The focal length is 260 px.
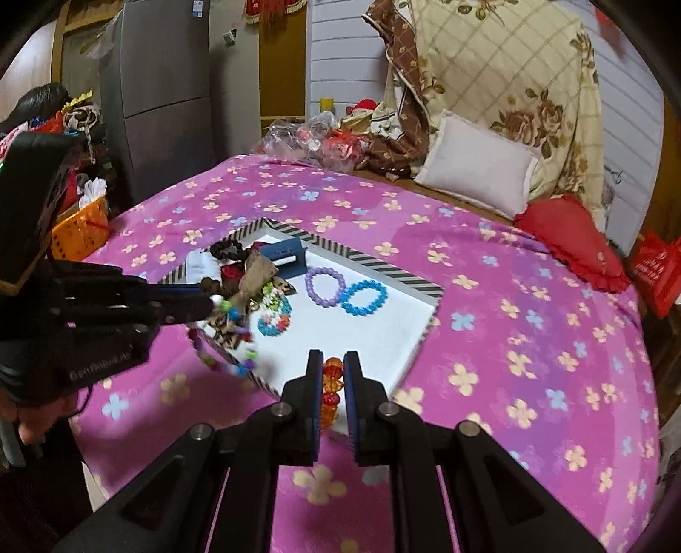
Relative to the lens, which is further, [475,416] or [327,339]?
[327,339]

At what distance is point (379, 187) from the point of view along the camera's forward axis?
687 millimetres

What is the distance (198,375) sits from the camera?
0.847ft

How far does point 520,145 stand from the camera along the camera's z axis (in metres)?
0.672

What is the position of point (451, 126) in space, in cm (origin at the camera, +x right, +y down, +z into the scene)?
(47.7, -64.0, 77.8)

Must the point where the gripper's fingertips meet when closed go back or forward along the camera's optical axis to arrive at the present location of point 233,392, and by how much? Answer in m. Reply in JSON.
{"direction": "forward", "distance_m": 0.118}

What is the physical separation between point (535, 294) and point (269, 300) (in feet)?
1.503

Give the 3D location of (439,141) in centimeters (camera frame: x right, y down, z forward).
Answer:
(42.2, -56.7, 80.3)

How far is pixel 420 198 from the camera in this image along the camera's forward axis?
633 millimetres

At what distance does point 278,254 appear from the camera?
13.93 inches

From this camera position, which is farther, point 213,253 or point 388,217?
point 388,217

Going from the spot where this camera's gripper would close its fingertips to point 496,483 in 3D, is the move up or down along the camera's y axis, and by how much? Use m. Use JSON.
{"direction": "down", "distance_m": 0.017}

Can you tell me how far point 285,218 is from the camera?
52.9cm

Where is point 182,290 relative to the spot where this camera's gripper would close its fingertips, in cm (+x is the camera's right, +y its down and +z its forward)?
(-9.9, -3.7, 2.8)

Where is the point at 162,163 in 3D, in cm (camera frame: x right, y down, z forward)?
(-88.6, -68.3, 106.0)

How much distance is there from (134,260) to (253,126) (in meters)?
1.392

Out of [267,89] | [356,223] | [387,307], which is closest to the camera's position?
[387,307]

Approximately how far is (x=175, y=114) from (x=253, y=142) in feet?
1.980

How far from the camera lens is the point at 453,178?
75.2 cm

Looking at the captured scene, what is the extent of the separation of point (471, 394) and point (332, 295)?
8.64 inches

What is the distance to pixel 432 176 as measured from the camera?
2.607 feet

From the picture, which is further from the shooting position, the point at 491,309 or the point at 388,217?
the point at 388,217

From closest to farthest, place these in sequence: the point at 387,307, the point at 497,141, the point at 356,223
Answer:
the point at 387,307
the point at 356,223
the point at 497,141

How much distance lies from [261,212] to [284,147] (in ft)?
1.561

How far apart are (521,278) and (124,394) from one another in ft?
2.166

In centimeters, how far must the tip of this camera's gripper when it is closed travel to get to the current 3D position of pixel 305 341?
17.4

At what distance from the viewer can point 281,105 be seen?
117.0 centimetres
